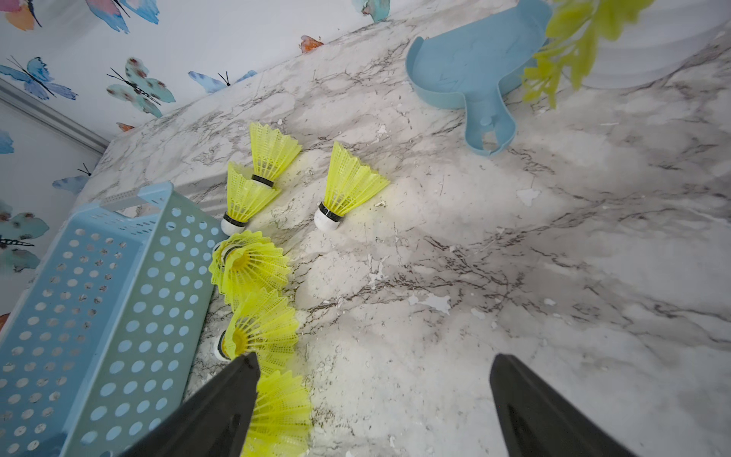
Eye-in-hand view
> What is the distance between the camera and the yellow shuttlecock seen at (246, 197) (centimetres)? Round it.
30 centimetres
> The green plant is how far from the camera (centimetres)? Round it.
13 centimetres
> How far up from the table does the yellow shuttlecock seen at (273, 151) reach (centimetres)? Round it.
5 centimetres
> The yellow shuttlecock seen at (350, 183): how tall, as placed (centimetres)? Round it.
5 centimetres
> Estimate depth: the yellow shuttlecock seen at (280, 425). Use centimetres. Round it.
19 centimetres
